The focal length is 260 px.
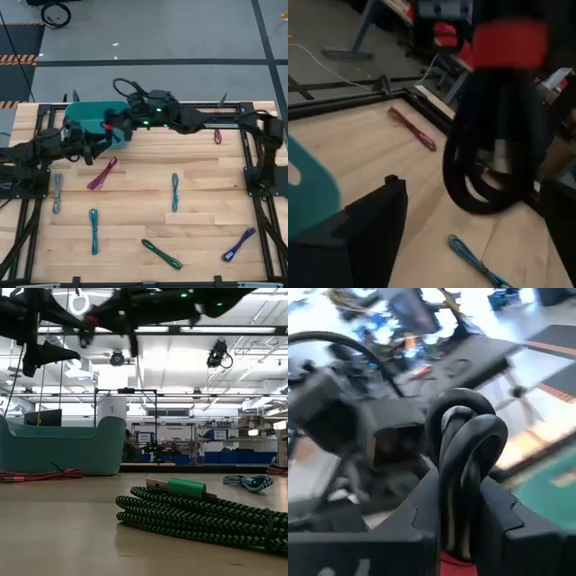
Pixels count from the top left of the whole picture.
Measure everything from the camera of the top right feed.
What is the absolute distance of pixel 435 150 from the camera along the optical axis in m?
0.626

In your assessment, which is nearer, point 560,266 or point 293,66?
point 560,266

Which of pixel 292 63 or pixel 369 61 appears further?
pixel 369 61

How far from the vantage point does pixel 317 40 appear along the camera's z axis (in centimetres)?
278.5

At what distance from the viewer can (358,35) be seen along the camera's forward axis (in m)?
2.976

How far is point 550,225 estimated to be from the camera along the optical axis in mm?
93

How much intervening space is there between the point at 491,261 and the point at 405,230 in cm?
16.8

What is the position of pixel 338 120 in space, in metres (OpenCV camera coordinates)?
(-0.179, -0.045, 0.515)

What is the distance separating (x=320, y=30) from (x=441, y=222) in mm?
3172

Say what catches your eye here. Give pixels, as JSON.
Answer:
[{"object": "red-black USB-C cable", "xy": [492, 160]}]

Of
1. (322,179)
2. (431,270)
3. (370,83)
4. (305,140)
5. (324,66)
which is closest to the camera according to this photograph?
(322,179)

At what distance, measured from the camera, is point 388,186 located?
3.80 inches

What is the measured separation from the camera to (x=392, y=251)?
0.292 feet

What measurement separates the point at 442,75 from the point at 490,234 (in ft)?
12.758

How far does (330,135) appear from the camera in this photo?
46.9cm

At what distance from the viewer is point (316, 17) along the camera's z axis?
10.629 feet

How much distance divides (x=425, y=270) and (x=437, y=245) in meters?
0.052

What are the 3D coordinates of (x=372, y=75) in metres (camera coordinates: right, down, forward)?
(-0.643, -0.747, 2.901)
